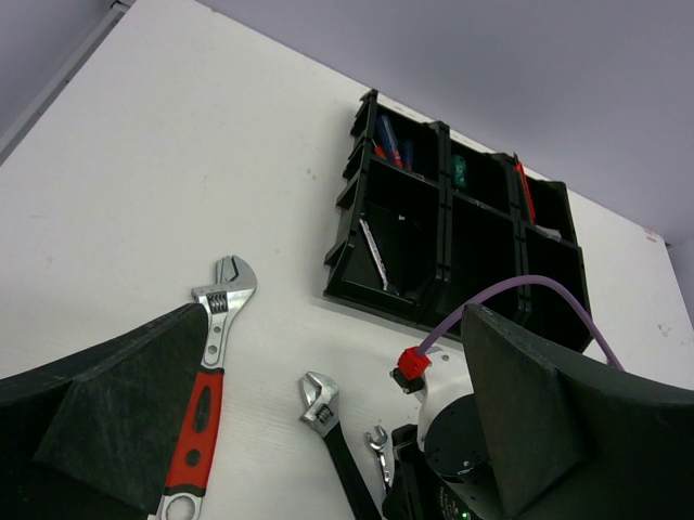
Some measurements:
If the frame were rotated by one half-turn, where would the silver spanner at <376, 443> sit relative to the wrench at <222, 298>, left or right?
Left.
Would pulling the silver spanner at <376, 443> toward the wrench at <222, 298> mean dragging it to the left in the image?
Yes.
